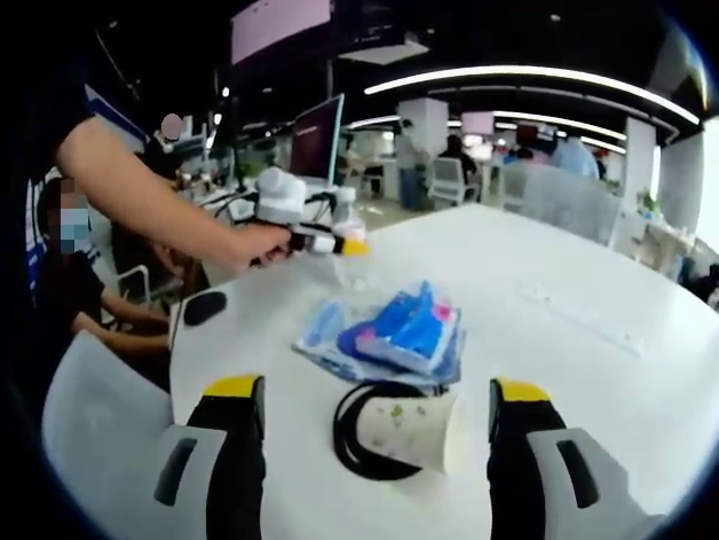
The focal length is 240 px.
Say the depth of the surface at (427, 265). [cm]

~50.3 cm

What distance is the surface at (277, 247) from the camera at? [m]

~0.343 m

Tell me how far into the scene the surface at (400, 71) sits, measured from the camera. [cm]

~351.1 cm

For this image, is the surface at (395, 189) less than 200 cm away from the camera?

No

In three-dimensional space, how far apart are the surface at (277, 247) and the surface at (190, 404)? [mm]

~259 mm

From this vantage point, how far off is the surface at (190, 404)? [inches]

~8.7 in

